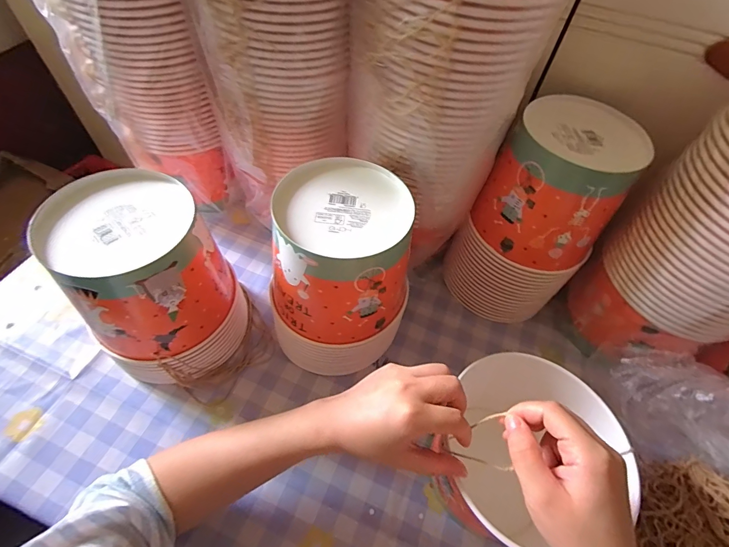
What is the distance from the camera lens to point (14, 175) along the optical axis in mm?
830

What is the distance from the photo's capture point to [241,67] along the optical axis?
14.08 inches

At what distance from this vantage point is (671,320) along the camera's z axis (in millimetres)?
392

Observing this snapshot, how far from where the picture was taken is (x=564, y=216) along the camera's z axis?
384 mm

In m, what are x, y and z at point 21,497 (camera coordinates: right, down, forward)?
(-0.344, 0.224, 0.375)

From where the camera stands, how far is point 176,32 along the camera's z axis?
38.6 centimetres

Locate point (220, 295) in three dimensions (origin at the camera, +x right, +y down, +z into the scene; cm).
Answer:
(-15.7, 2.4, 40.9)

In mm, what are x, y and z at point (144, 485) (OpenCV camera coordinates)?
(-184, 178, 314)

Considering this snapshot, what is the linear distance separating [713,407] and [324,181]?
45.9 cm

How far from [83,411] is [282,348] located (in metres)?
0.232

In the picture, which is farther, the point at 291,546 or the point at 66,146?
the point at 66,146

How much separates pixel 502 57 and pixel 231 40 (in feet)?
0.781

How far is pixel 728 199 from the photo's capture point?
30.4 centimetres

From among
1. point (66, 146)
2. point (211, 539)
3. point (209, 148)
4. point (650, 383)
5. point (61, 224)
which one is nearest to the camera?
point (61, 224)

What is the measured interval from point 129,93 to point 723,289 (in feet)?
2.078

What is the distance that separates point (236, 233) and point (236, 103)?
9.79 inches

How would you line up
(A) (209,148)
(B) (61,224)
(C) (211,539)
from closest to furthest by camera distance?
(B) (61,224) < (C) (211,539) < (A) (209,148)

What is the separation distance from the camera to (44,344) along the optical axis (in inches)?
18.31

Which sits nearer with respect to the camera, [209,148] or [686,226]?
[686,226]

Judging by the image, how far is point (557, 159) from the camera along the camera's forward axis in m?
0.374

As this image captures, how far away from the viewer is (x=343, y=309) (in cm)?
35.9

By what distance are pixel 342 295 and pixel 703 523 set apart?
437mm

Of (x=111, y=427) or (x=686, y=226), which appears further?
(x=111, y=427)
